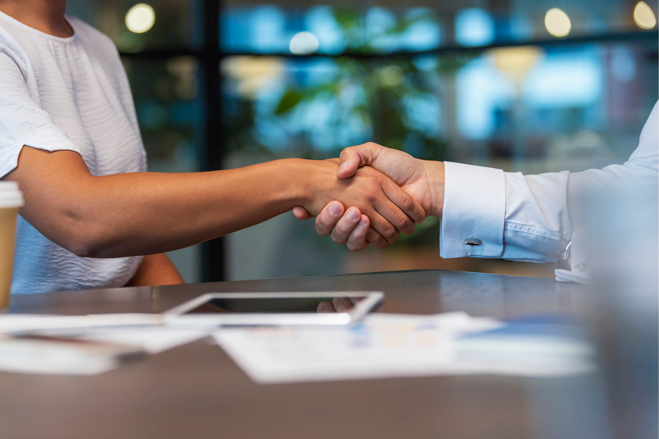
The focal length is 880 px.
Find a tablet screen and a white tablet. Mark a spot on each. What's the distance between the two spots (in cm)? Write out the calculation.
Tablet screen: pixel (268, 304), depth ≈ 85.5 cm
White tablet: pixel (271, 309), depth ≈ 82.8 cm
Gap across the image ≈ 0.5 cm
Depth gap = 85.5 − 82.8 = 2.7 cm
Straight-line distance = √(gap across the image² + depth gap²) = √(0.5² + 2.7²) = 2.7 cm
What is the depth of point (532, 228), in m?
1.152
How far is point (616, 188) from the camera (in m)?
1.150
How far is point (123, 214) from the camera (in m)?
1.036
